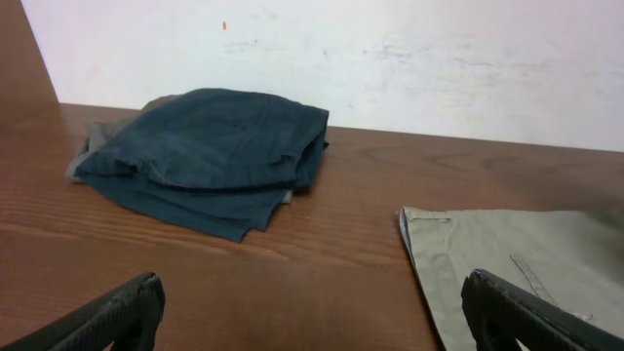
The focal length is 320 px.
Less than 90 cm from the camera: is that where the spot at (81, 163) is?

yes

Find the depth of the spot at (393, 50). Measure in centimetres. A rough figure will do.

approximately 54 cm

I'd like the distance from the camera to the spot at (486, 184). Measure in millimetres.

approximately 471 mm

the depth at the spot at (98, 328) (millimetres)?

approximately 67 mm

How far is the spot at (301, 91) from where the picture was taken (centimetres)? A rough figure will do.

approximately 59 cm

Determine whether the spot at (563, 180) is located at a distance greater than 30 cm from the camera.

yes

